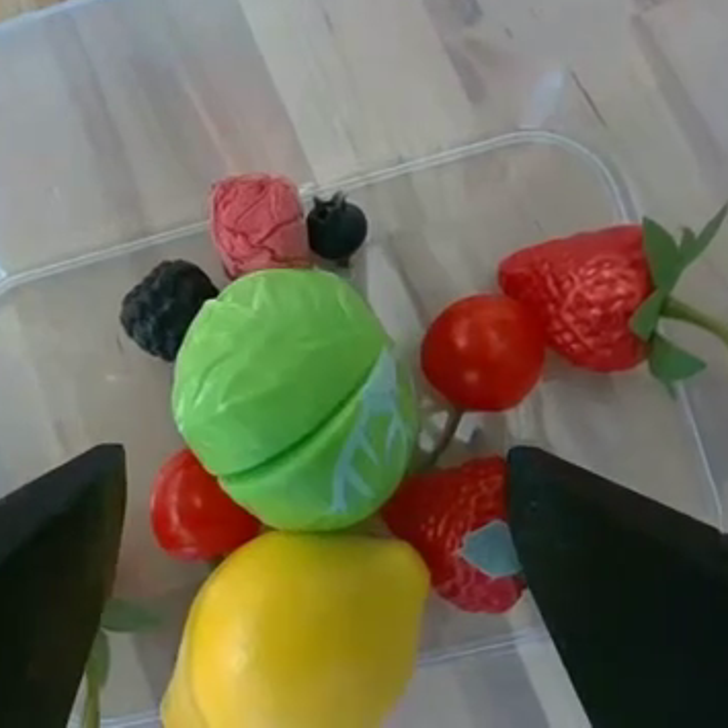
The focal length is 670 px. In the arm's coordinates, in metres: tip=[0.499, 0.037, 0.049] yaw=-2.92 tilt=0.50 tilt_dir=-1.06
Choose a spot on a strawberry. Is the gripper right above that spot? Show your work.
Strawberry: at (443, 513)
Where the gripper would land: (333, 479)
Offset right in the image ≈ 0.021 m
Offset up in the image ≈ -0.008 m
Image right, in the arm's axes = (cos(yaw), sin(yaw)) = (cos(-2.92), sin(-2.92)) = (-0.976, -0.220)
Image up, in the arm's axes = (-sin(yaw), cos(yaw)) = (0.220, -0.976)
Move = offset right × image right + offset up × image up = 0.021 × (-0.976, -0.220) + (-0.008) × (0.220, -0.976) = (-0.022, 0.003) m
Target = tip + move = (0.499, 0.037) + (-0.022, 0.003) = (0.477, 0.040) m
Distance to move = √((-0.022)² + 0.003²) = 0.022 m
Lined up (within 0.02 m)? 0.022 ≥ 0.02, so no
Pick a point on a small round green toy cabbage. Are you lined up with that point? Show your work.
Small round green toy cabbage: at (294, 390)
Where the gripper would land: (333, 479)
Offset right in the image ≈ -0.006 m
Offset up in the image ≈ 0.015 m
Image right, in the arm's axes = (cos(yaw), sin(yaw)) = (cos(-2.92), sin(-2.92)) = (-0.976, -0.220)
Image up, in the arm's axes = (-sin(yaw), cos(yaw)) = (0.220, -0.976)
Move = offset right × image right + offset up × image up = -0.006 × (-0.976, -0.220) + 0.015 × (0.220, -0.976) = (0.009, -0.013) m
Target = tip + move = (0.499, 0.037) + (0.009, -0.013) = (0.508, 0.024) m
Distance to move = √(0.009² + (-0.013)²) = 0.016 m
Lined up (within 0.02 m)? 0.016 < 0.02, so yes
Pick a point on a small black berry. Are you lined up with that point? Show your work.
Small black berry: at (167, 298)
Where the gripper would land: (333, 479)
Offset right in the image ≈ -0.037 m
Offset up in the image ≈ 0.038 m
Image right, in the arm's axes = (cos(yaw), sin(yaw)) = (cos(-2.92), sin(-2.92)) = (-0.976, -0.220)
Image up, in the arm's axes = (-sin(yaw), cos(yaw)) = (0.220, -0.976)
Move = offset right × image right + offset up × image up = -0.037 × (-0.976, -0.220) + 0.038 × (0.220, -0.976) = (0.044, -0.029) m
Target = tip + move = (0.499, 0.037) + (0.044, -0.029) = (0.543, 0.008) m
Distance to move = √(0.044² + (-0.029)²) = 0.053 m
Lined up (within 0.02 m)? 0.053 ≥ 0.02, so no
